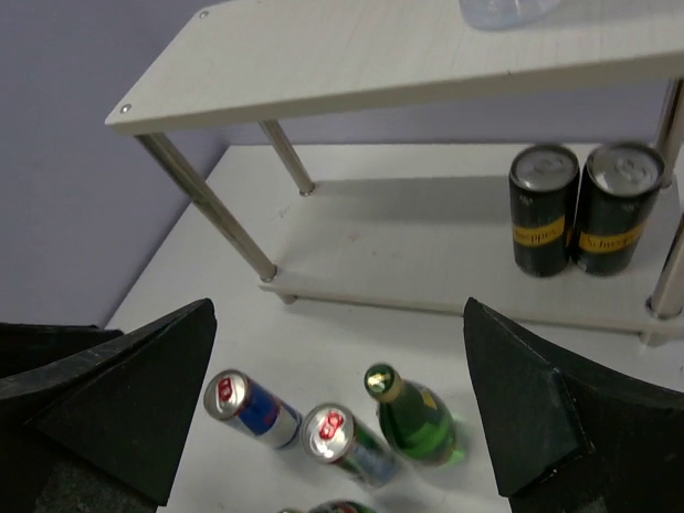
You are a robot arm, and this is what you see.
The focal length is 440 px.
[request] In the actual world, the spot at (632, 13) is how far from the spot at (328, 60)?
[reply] Straight line: 19.0 cm.
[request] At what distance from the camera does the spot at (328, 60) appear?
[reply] Maybe 31.8 cm.
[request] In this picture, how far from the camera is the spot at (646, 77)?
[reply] Somewhere near 21.9 cm.
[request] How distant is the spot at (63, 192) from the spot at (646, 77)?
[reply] Roughly 77.2 cm.
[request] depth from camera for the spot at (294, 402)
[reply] Estimated at 55.5 cm.
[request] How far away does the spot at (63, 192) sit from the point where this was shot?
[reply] Depth: 70.0 cm.
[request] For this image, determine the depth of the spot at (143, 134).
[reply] The camera is 41.5 cm from the spot at (143, 134).
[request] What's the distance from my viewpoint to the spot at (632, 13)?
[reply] About 23.0 cm from the camera.
